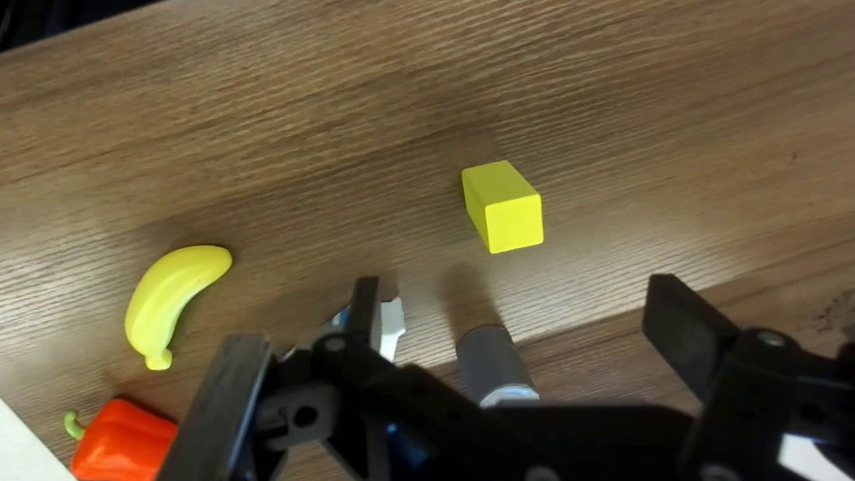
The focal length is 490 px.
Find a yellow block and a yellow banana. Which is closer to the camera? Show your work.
Yellow block: at (505, 207), depth ≈ 24.1 cm
Yellow banana: at (172, 296), depth ≈ 29.0 cm
Depths: 24.1 < 29.0
Closer to the camera: yellow block
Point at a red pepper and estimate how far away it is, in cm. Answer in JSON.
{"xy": [127, 441], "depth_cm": 32.3}
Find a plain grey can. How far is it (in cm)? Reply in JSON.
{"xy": [495, 365], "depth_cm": 32.1}
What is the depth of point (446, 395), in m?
0.090
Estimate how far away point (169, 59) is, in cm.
25.1
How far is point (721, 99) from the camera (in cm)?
29.8
